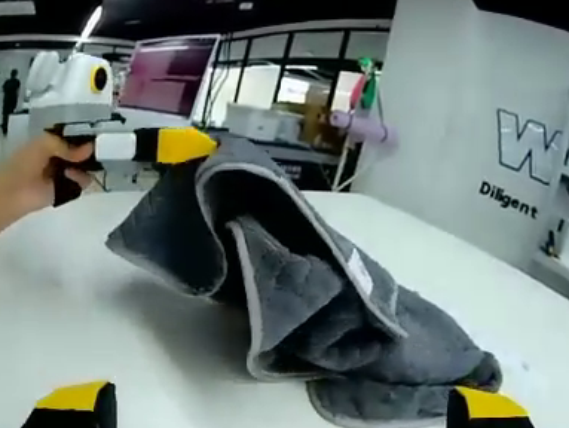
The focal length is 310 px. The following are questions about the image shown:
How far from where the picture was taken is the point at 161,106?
75.0 centimetres

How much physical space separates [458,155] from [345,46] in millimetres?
2219

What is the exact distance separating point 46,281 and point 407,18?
3169 millimetres

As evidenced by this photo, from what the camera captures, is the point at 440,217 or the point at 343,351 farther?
the point at 440,217

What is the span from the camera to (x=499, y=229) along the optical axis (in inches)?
83.28

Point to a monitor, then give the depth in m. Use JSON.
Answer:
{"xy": [171, 75], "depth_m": 0.733}

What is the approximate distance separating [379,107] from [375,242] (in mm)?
2070

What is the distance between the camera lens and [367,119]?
229.8 centimetres

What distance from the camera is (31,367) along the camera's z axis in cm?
15.9

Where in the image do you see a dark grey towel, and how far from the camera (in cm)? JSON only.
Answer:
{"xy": [333, 308], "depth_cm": 22.5}

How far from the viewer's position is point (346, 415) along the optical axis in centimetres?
20.3

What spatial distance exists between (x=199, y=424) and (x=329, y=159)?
105.18 inches

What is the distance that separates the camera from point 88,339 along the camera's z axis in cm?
21.2

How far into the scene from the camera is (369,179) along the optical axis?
9.051 feet

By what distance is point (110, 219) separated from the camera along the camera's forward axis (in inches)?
17.73

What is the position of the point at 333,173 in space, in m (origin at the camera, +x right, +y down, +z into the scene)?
(0.443, -0.373, 2.811)

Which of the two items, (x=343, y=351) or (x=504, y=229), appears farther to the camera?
(x=504, y=229)

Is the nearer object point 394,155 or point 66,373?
point 66,373

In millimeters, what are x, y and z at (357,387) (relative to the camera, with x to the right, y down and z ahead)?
(60, 137, 220)
